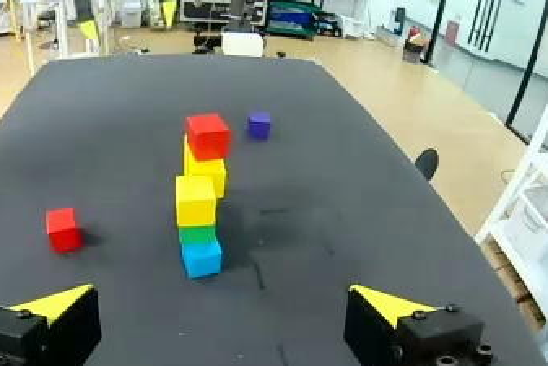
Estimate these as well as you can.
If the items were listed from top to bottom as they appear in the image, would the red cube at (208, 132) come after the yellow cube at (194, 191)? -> no
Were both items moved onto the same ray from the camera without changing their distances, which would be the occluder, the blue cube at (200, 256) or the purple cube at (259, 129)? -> the blue cube
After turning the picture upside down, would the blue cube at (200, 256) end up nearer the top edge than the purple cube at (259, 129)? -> yes
